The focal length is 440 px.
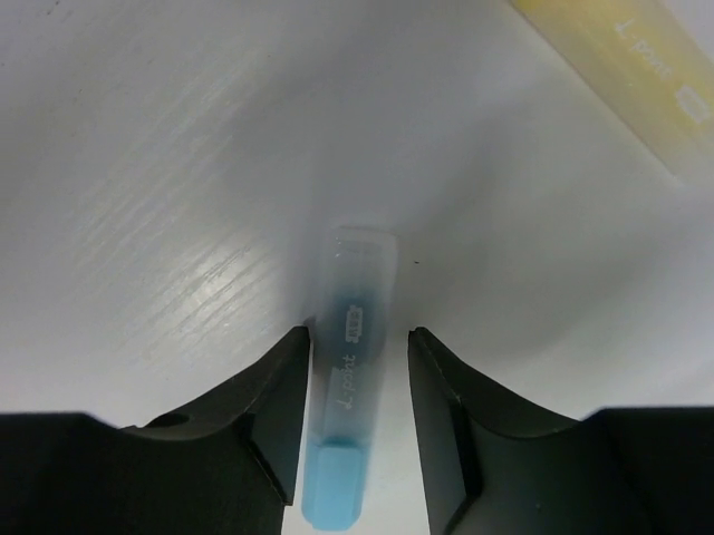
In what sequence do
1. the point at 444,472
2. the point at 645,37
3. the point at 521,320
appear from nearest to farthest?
the point at 444,472 < the point at 645,37 < the point at 521,320

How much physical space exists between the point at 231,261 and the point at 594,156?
4.61 inches

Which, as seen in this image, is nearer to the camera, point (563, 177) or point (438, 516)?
point (438, 516)

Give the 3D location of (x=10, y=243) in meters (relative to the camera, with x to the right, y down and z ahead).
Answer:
(-0.110, -0.009, 0.135)

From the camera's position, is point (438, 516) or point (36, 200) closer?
point (438, 516)

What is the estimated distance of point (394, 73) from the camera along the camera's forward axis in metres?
0.12

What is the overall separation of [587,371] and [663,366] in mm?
29

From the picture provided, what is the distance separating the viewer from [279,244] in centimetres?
13.9

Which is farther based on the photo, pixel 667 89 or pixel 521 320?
pixel 521 320

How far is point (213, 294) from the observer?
5.67 inches

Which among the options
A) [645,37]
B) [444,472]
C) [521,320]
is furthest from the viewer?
[521,320]

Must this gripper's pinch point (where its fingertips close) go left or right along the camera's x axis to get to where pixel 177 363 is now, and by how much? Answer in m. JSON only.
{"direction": "left", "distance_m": 0.063}

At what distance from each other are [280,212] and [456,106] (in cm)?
6.1

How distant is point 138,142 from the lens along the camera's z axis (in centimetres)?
12.5

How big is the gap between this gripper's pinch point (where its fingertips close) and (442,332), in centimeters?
3.0

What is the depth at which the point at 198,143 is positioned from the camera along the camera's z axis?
12.6cm

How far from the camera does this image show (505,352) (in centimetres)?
15.7

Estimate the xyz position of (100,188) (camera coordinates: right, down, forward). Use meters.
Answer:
(-0.079, -0.025, 0.130)

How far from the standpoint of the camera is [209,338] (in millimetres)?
150

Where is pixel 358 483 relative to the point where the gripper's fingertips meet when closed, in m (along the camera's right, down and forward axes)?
(0.000, 0.058, 0.016)

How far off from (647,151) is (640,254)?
3.4cm

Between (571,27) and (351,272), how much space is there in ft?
0.30

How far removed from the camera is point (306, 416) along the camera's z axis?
0.16 metres

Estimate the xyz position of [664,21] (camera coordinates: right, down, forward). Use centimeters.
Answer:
(7.8, -6.6, 11.4)

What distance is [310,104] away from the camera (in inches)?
4.87

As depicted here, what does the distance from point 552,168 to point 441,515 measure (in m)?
0.10

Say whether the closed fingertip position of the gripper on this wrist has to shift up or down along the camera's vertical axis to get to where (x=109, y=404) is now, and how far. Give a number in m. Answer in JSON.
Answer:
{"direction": "down", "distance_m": 0.026}
